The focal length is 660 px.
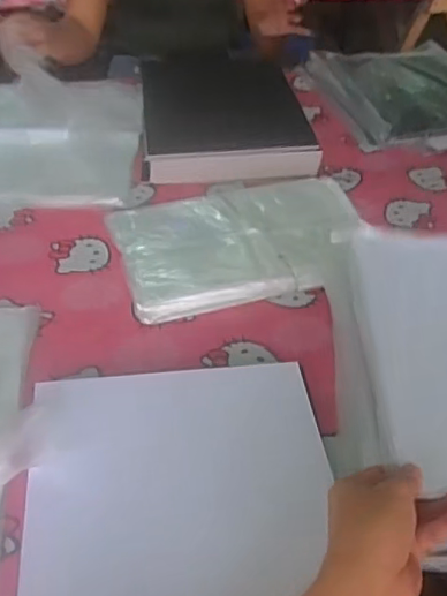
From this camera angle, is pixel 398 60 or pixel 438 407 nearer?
pixel 438 407

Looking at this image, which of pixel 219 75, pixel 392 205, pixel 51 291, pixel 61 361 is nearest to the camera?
pixel 61 361

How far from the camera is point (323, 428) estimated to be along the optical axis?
0.619 meters

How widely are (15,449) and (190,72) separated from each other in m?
1.204

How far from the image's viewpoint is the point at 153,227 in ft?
2.906

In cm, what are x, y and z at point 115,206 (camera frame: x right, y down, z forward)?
(-15.1, -12.7, 96.9)

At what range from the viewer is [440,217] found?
95.3cm

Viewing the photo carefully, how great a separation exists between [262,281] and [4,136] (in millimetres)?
582

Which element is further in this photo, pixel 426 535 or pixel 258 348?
pixel 258 348

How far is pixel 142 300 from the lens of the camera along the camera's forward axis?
2.499 feet

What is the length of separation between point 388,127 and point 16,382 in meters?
0.784

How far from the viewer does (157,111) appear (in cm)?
158.0

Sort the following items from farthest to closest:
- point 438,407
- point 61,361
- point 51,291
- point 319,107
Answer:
point 319,107, point 51,291, point 61,361, point 438,407

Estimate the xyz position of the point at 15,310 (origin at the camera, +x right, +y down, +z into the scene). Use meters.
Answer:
(-0.234, 0.016, 0.770)

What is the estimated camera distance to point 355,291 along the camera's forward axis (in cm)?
66.7

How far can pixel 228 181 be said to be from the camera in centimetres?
103.2

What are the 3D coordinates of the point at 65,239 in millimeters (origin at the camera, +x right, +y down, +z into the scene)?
(-208, -76, 908)

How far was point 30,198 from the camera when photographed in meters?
0.991

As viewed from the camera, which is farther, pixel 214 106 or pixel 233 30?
pixel 233 30

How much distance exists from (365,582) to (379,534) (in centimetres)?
2.8

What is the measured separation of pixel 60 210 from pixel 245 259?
0.984 ft

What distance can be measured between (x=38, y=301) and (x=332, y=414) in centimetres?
37.1

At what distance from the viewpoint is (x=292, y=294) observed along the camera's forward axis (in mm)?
790
